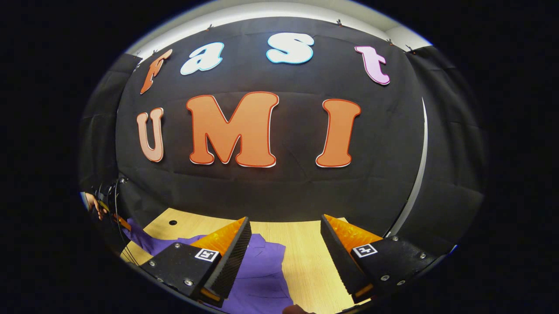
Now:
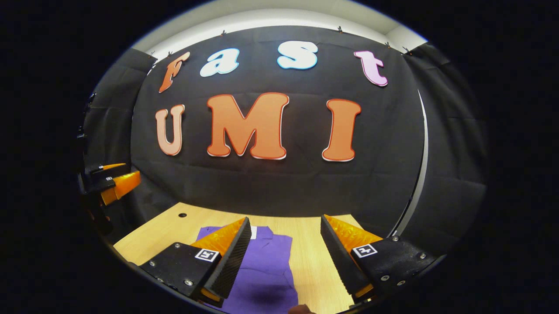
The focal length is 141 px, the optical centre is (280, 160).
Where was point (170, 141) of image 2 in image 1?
[152, 147]
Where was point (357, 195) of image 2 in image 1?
[351, 200]
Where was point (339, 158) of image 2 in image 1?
[334, 164]
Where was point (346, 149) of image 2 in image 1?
[342, 154]
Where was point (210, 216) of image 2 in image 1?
[200, 224]
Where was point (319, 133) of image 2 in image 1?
[314, 137]
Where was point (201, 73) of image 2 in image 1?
[182, 71]
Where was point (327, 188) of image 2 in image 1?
[320, 194]
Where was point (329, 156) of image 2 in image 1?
[323, 163]
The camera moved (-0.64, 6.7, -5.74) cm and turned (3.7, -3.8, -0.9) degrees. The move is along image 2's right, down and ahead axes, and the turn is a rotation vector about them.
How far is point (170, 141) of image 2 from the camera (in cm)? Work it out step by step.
In image 1: (152, 147)
Lens distortion: too large to triangulate
Depth: about 58.0 cm
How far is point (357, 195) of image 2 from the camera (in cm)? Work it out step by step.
In image 1: (351, 200)
Lens distortion: too large to triangulate
Depth: about 65.4 cm
